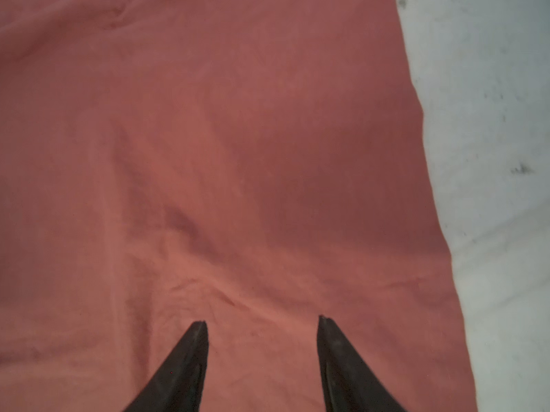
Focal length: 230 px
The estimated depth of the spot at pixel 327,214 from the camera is 7.1 inches.
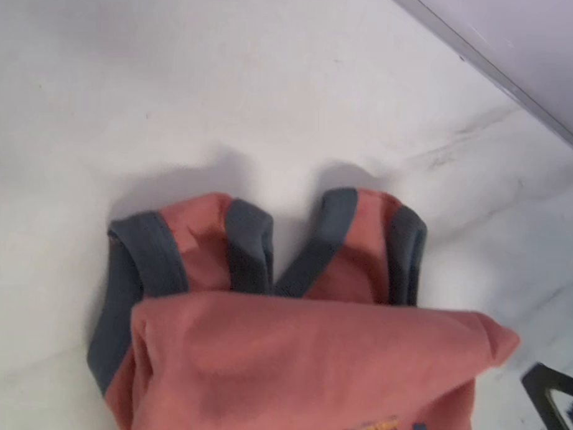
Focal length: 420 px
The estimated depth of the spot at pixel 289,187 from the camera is 8.6 inches.
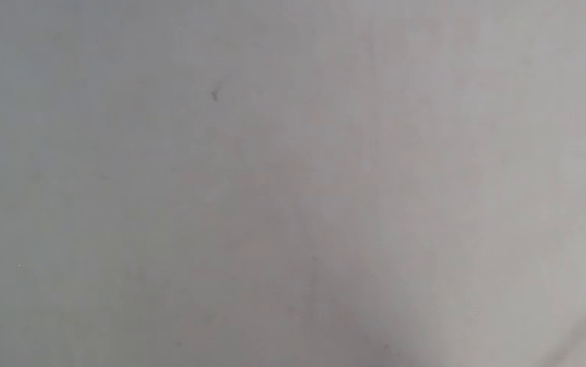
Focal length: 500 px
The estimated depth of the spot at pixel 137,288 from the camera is 3.6 inches.
